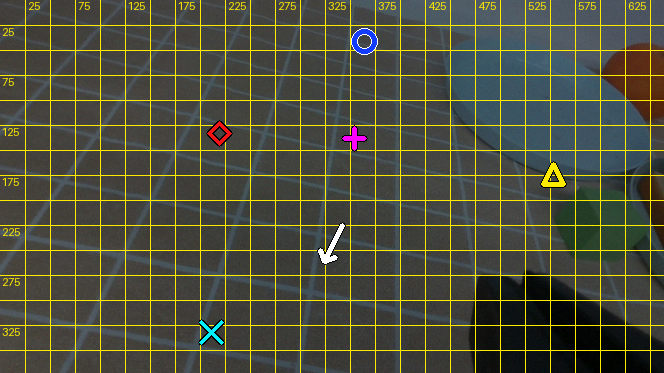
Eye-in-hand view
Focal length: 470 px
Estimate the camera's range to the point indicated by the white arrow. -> 10.4 in.
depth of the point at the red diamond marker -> 12.4 in.
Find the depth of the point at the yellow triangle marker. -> 14.4 in.
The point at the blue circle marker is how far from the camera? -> 17.6 in.
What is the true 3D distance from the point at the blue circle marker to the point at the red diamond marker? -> 7.8 in.
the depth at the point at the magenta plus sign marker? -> 13.6 in.
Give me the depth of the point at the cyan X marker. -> 8.7 in.
